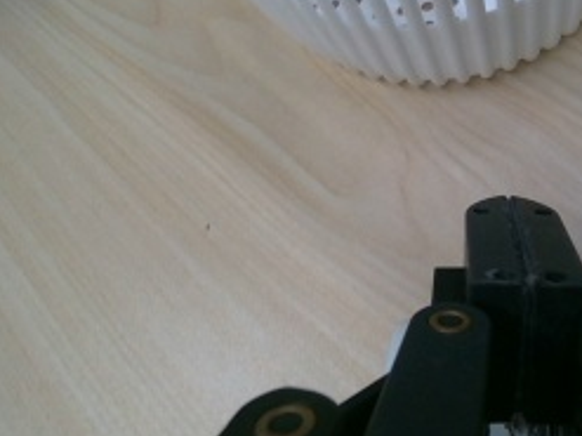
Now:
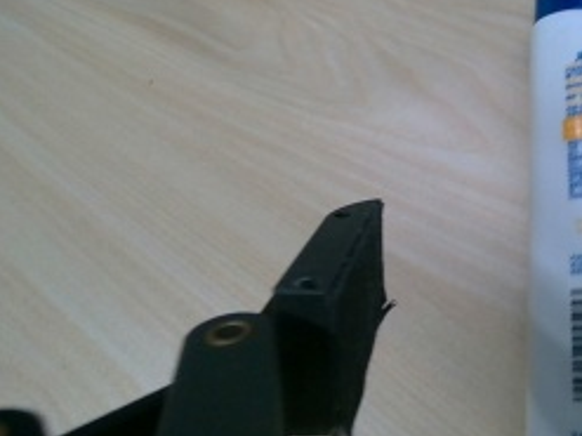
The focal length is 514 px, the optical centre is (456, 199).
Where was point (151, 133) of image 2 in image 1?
[205, 320]
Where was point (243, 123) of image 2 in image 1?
[345, 337]
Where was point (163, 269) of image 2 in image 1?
out of view
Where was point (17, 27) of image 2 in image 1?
[30, 89]
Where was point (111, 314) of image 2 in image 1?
out of view
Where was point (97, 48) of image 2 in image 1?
[134, 147]
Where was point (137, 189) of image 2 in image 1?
[180, 424]
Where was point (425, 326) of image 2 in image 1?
out of view
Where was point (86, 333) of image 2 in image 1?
out of view
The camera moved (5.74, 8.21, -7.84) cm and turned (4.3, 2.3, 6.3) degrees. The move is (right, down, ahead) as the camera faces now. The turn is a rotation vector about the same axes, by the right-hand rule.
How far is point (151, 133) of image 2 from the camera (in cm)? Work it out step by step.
Match in image 1: (205, 320)
Lens distortion: small
Without the rotation = (205, 320) rotated by (-4.3, -2.3, -6.3) degrees = (190, 394)
Parallax in y = 394 − 133 = 261 px
Pixels from centre = 394 − 199 = 195 px
Depth = (focal length × move down − pixels from centre × move ahead) ÷ parallax = (514 × 8.21 − 195 × (-7.84)) ÷ 261 = (4219.94 − (-1528.8)) ÷ 261 = 5748.74 ÷ 261 = 22.0 cm
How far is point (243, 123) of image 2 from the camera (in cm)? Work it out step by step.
Match in image 1: (345, 337)
Lens distortion: small
Without the rotation = (345, 337) rotated by (-4.3, -2.3, -6.3) degrees = (339, 394)
Parallax in y = 394 − 123 = 271 px
Pixels from centre = 394 − 199 = 195 px
Depth = (focal length × move down − pixels from centre × move ahead) ÷ parallax = (514 × 8.21 − 195 × (-7.84)) ÷ 271 = (4219.94 − (-1528.8)) ÷ 271 = 5748.74 ÷ 271 = 21.2 cm
